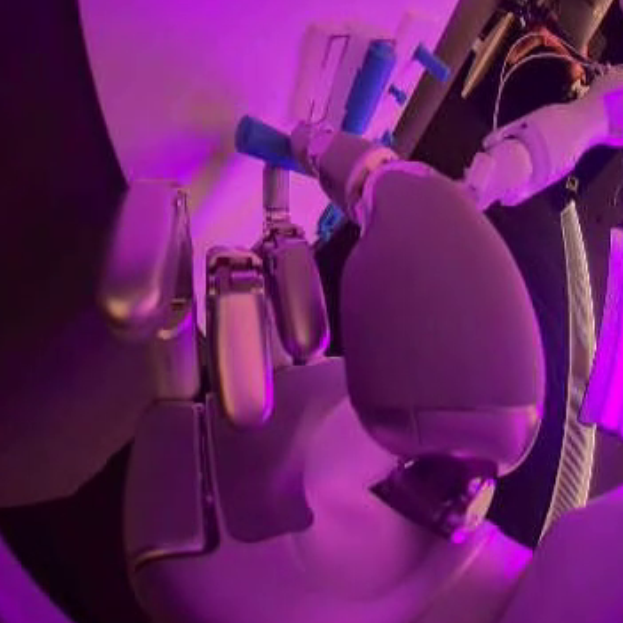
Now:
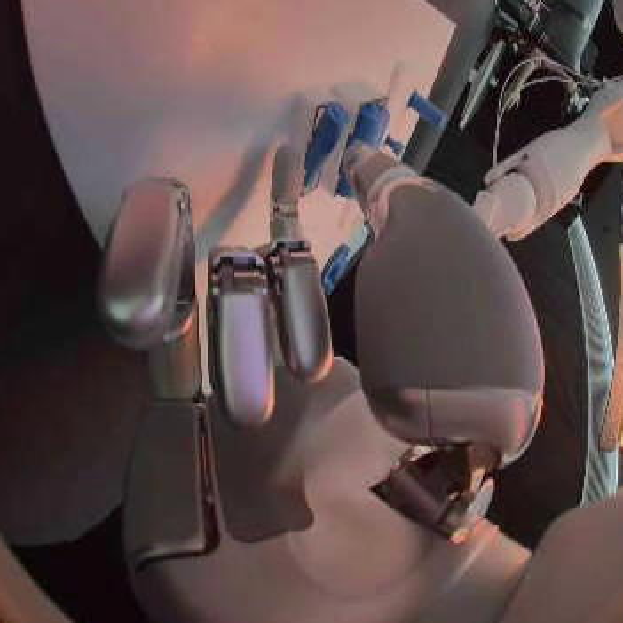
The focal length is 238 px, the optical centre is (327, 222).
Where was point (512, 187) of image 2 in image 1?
[509, 152]
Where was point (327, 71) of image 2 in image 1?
[341, 8]
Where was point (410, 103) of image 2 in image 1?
[416, 55]
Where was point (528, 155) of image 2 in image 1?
[527, 124]
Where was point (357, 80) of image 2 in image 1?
[368, 22]
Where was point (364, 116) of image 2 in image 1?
[373, 53]
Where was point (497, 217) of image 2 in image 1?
[493, 177]
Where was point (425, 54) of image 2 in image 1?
[432, 9]
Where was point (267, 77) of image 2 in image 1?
[286, 3]
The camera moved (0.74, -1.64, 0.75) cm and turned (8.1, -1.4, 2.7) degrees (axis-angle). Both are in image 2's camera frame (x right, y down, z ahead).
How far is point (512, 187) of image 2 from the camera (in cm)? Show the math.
In image 1: (509, 152)
Lens distortion: too large to triangulate
Depth by eye ≈ 31.1 cm
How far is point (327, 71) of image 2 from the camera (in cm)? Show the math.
In image 1: (341, 8)
Lens distortion: too large to triangulate
Depth by eye ≈ 13.3 cm
